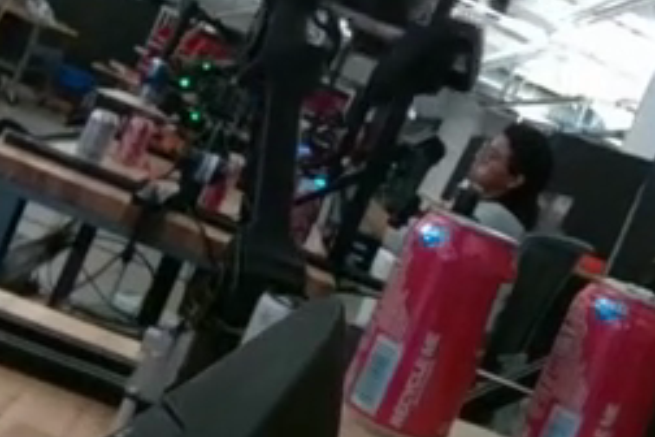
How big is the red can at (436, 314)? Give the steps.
Physical size: about 12.0 cm
Endpoints: (385, 433), (475, 225)
Size in pixels = sqrt((475 - 385)^2 + (433 - 225)^2) = 227 px
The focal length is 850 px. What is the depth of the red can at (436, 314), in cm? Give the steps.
Depth = focal length * physical size / size in pixels = 850 * 12.0 / 227 = 44.9 cm
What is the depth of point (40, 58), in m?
5.26
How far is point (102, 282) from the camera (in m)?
2.78
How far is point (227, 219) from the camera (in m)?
1.90
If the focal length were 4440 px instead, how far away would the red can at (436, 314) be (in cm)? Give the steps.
Depth = focal length * physical size / size in pixels = 4440 * 12.0 / 227 = 234.7 cm
